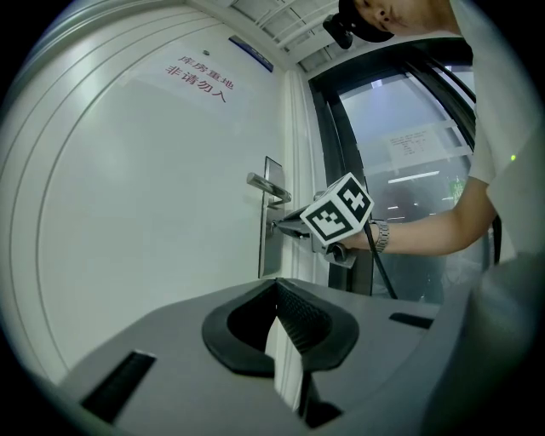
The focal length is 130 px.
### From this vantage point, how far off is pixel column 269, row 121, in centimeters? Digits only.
38.9

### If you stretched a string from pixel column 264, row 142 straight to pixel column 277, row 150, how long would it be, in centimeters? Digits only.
5.8

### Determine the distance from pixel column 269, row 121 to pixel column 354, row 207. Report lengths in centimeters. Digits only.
41.8

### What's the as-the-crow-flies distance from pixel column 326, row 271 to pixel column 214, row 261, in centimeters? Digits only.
47.4

